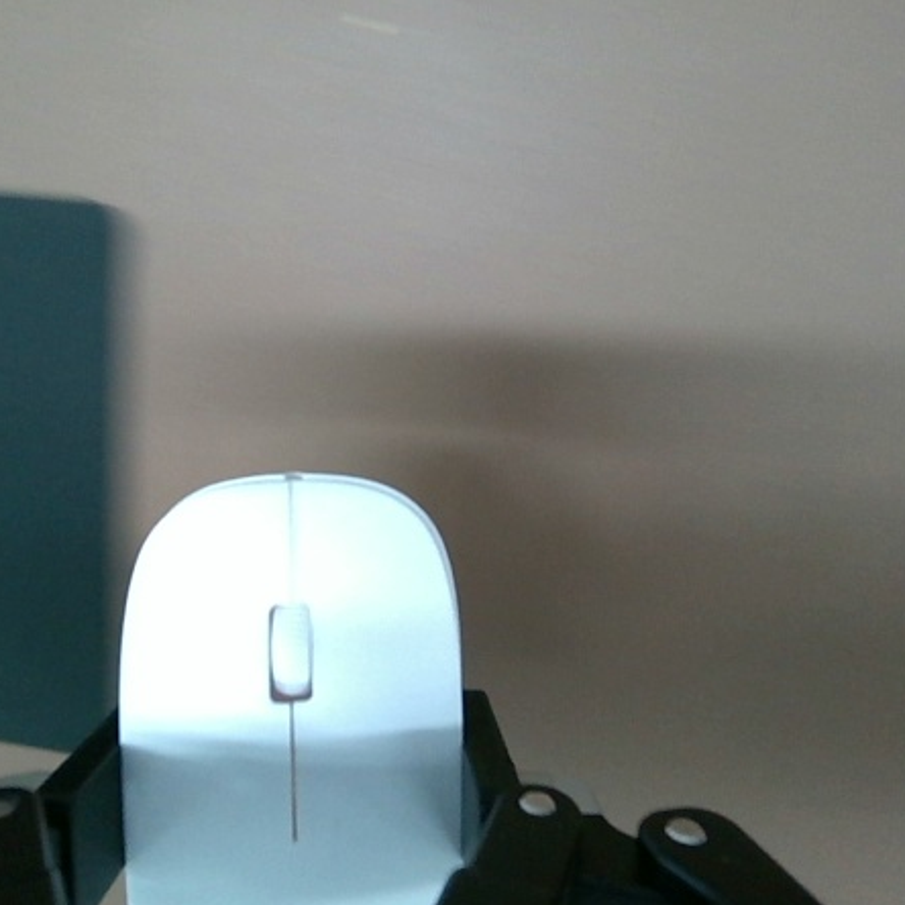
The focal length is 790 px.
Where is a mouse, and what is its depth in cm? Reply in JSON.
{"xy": [294, 714], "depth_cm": 13.4}
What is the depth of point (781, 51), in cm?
21.2
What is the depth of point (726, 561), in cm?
25.2
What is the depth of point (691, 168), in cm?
22.3
